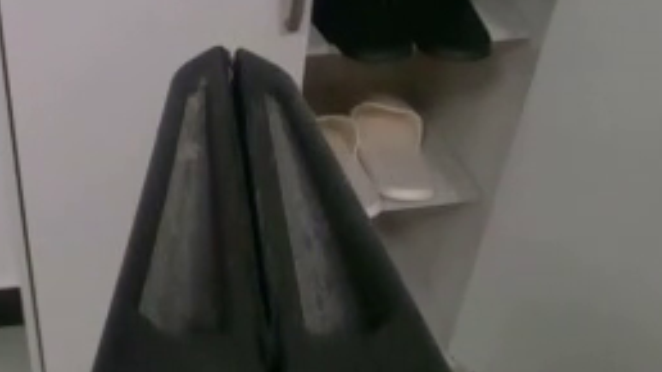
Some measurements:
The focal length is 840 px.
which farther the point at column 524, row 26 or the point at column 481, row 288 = point at column 481, row 288
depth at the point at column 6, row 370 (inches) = 44.4
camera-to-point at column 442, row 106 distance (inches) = 41.2
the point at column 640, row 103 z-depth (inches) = 31.3
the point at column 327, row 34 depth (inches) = 31.6
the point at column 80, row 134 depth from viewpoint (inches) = 27.4
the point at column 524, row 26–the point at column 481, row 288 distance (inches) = 12.3
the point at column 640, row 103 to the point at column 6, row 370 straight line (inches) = 33.7
